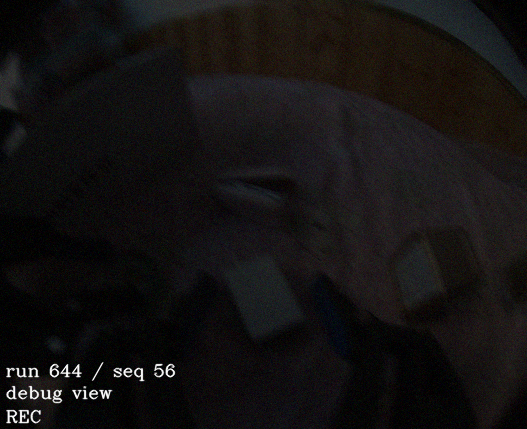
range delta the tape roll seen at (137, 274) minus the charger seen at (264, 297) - 0.020 m
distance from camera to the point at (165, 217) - 0.155 m
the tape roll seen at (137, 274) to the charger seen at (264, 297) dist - 0.091 m
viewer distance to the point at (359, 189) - 0.168 m
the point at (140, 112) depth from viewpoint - 0.138 m
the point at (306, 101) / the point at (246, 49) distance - 0.248 m
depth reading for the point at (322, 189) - 0.168 m
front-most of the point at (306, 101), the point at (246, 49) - The point at (306, 101)
